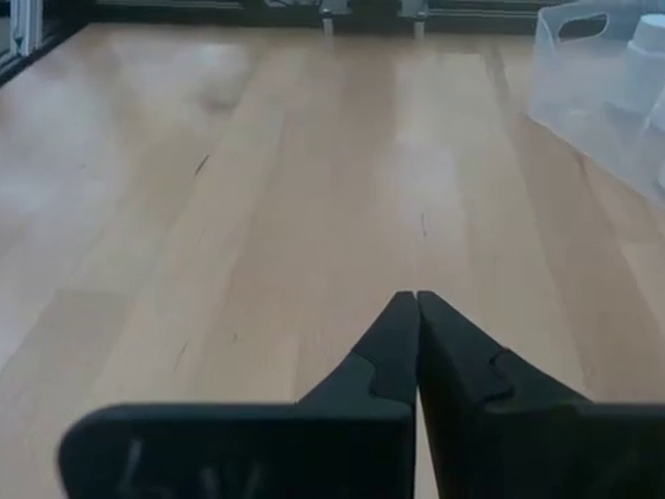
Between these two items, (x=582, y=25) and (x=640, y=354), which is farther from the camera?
(x=582, y=25)

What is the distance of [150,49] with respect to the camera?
51.8cm

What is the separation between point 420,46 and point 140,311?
0.42 metres

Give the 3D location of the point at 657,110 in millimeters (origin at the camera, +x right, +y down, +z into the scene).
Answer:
(265, -114, 347)

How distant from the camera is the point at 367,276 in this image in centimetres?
26.4

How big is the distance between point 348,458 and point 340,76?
0.46 metres

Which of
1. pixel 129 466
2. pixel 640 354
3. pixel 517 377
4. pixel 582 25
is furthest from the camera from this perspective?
pixel 582 25

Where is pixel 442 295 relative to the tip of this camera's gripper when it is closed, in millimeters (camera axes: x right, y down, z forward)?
(42, 7, 143)

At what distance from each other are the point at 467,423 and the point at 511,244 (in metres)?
0.23

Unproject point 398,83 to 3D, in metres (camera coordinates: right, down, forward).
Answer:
(0.065, -0.162, 0.441)

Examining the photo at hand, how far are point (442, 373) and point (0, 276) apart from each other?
288 mm

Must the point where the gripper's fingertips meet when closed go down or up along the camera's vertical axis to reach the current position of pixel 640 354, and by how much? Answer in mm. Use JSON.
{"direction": "down", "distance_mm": 34}

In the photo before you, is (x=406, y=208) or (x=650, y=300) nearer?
(x=650, y=300)

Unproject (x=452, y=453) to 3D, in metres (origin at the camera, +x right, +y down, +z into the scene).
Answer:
(0.020, 0.034, 0.074)

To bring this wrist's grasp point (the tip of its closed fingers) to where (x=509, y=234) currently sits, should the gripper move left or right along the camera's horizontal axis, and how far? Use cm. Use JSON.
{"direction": "right", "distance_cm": 9.3}

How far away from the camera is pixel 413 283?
25.8 centimetres

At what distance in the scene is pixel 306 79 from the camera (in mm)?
451

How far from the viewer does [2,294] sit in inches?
10.49

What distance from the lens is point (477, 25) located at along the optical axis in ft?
1.74

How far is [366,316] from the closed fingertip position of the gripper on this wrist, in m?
0.14

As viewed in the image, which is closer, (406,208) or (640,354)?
(640,354)

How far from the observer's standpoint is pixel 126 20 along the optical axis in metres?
0.58

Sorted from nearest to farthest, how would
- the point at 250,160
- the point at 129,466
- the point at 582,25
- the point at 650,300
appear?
1. the point at 129,466
2. the point at 650,300
3. the point at 250,160
4. the point at 582,25

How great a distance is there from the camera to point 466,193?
0.32 metres

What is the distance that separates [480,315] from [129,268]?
203 millimetres

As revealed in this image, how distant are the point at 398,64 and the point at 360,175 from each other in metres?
0.20

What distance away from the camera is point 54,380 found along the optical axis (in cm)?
22.6
